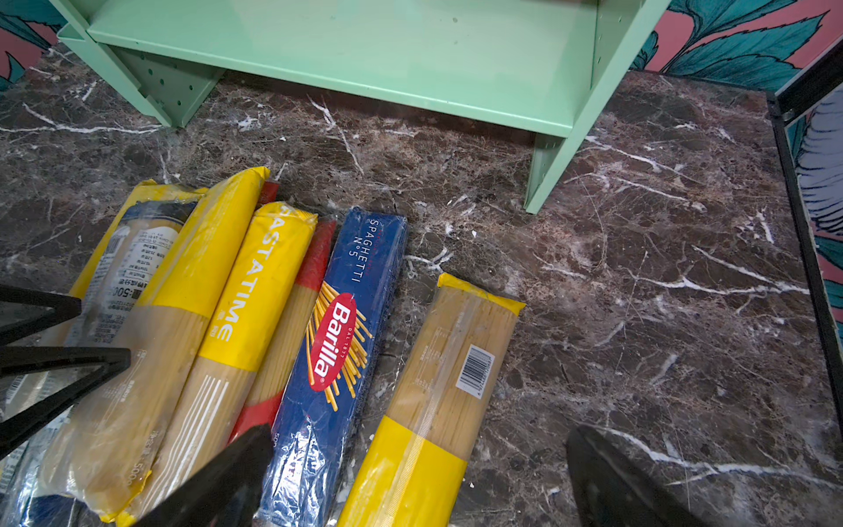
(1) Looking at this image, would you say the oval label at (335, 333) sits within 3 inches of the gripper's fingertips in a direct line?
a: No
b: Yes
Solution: a
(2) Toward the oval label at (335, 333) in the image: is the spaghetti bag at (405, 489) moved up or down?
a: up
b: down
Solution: a
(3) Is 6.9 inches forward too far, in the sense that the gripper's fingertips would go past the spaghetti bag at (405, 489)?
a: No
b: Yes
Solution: b
